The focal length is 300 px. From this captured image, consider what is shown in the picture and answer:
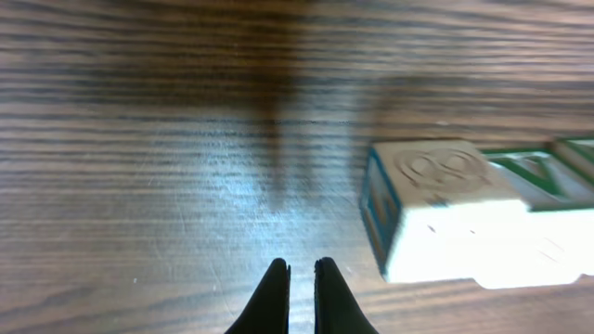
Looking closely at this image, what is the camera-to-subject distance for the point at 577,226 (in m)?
0.08

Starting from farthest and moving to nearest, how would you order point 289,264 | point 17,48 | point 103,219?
point 289,264 → point 103,219 → point 17,48

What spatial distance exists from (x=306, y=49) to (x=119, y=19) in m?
0.04

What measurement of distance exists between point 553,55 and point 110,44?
0.11 m

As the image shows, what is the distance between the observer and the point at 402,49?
0.08m

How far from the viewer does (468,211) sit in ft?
0.24

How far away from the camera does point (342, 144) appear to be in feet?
0.30

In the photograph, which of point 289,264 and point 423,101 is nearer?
point 423,101

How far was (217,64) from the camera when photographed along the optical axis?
76 millimetres

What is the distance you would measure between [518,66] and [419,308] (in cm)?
12.4

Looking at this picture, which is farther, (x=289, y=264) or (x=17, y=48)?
(x=289, y=264)

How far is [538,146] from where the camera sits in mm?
98

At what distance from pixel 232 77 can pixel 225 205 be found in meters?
0.04

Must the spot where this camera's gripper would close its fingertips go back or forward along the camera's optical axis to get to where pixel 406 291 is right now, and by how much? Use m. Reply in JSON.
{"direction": "forward", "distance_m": 0.049}

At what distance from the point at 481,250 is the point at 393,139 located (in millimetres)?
39

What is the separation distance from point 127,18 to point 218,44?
0.068ft

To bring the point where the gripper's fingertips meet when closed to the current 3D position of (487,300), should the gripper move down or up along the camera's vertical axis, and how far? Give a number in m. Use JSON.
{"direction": "down", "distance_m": 0.035}

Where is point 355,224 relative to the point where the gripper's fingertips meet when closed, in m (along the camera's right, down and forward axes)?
(0.023, -0.012, 0.019)

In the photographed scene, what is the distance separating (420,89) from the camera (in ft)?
0.28

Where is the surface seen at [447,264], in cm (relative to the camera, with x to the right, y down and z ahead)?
(4.1, 2.7, 8.2)

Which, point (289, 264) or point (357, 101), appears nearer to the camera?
point (357, 101)

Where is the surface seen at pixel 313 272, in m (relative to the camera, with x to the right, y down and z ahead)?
(0.007, 0.045, 0.130)

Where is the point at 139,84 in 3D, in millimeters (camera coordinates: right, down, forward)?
(-41, -21, 77)

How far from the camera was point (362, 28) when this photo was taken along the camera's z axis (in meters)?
0.07

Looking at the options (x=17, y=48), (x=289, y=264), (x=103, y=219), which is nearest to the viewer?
(x=17, y=48)

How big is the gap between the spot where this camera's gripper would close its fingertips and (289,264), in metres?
0.03

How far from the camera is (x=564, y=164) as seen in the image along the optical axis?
0.09 meters
